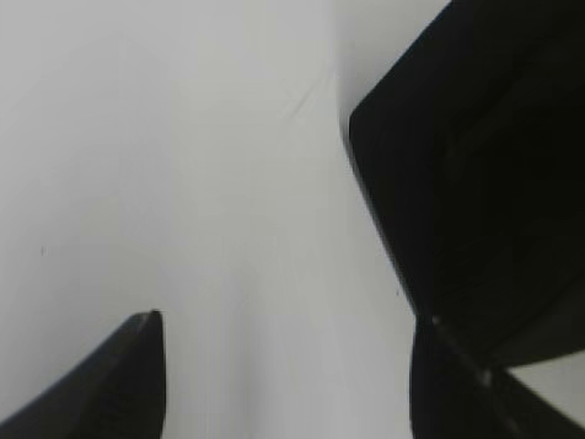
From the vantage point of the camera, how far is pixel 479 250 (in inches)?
9.76

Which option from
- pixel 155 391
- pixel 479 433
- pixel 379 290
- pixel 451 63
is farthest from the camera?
pixel 379 290

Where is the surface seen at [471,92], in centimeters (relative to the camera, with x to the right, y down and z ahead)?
(6.7, -4.8, 22.8)

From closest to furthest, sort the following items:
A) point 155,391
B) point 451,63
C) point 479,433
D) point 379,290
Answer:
point 479,433 → point 155,391 → point 451,63 → point 379,290

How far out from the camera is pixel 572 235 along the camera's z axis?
20.6 cm

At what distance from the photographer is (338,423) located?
0.284 meters

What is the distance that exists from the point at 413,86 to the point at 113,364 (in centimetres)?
20.3

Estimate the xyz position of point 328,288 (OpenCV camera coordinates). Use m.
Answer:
(0.018, 0.034, 0.304)

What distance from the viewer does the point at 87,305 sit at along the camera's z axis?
11.21 inches

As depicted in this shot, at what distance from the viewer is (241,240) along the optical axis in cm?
30.7

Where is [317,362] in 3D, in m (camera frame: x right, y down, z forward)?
(0.012, 0.068, 0.291)

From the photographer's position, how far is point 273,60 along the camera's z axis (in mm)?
347

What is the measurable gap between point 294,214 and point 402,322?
0.251ft

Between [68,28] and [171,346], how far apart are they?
7.37 inches

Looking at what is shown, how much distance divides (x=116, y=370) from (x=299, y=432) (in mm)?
204

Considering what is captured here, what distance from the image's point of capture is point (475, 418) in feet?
0.292

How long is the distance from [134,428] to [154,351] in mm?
14

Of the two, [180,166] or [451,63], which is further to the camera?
[180,166]

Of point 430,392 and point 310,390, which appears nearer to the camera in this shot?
point 430,392

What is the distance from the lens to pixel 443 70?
0.240m

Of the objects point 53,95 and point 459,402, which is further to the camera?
point 53,95

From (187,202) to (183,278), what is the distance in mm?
40

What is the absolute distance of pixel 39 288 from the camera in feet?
0.932
